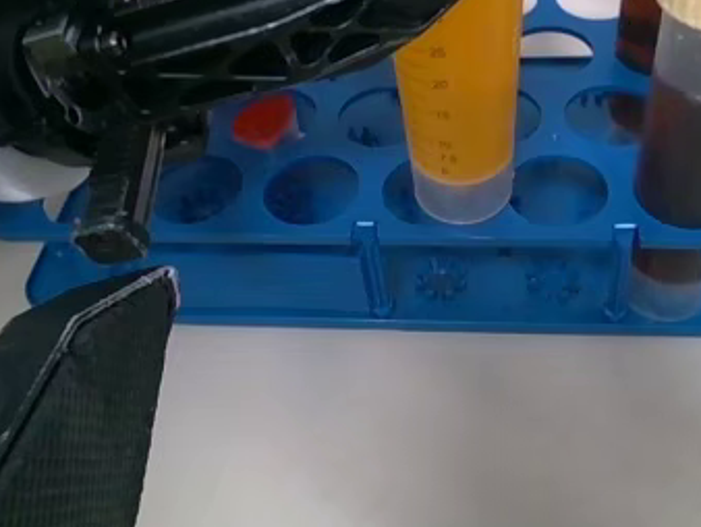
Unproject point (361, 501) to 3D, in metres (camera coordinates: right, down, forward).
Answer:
(0.004, 0.064, 0.224)

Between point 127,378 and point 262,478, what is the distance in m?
0.154

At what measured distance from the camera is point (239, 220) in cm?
22.9

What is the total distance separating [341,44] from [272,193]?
0.283 feet

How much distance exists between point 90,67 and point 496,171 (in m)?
0.104

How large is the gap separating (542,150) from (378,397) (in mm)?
86

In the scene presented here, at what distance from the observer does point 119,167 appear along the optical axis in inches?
6.59

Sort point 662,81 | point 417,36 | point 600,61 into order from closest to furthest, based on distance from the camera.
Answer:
point 417,36
point 662,81
point 600,61

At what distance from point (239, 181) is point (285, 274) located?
0.032 metres

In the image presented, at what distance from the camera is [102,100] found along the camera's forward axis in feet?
0.555

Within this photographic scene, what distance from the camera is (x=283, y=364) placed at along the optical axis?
0.838 ft

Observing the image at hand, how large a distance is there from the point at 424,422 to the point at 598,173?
8.6cm

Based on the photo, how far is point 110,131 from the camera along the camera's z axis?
6.82 inches

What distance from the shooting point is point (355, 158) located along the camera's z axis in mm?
242

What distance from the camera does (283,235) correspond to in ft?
0.731

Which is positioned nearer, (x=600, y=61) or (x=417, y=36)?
(x=417, y=36)

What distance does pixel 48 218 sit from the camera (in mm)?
238

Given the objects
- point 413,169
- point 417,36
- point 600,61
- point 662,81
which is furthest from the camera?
point 600,61

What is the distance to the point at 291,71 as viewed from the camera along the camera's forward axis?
159 mm

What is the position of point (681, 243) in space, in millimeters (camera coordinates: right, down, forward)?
(86, -5, 208)

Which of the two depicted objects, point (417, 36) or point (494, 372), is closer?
point (417, 36)

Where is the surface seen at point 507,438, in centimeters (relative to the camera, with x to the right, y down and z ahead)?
(4.4, 4.8, 22.8)

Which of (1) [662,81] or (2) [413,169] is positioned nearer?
(1) [662,81]
